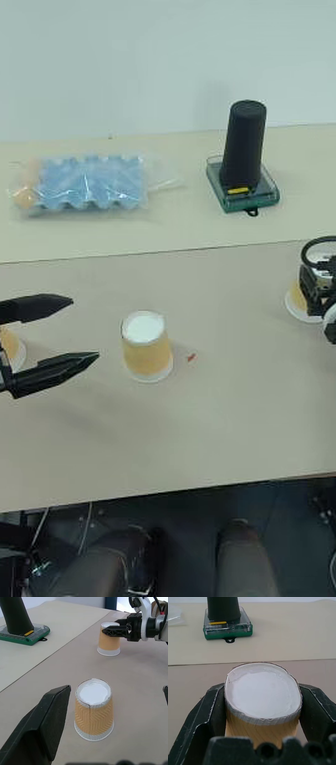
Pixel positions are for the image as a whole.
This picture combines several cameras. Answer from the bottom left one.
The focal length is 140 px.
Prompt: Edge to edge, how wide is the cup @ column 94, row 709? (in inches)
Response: 2.2in or so.

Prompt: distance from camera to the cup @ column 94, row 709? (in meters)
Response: About 0.182m.

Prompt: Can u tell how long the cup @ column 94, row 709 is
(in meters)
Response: 0.103m or so.

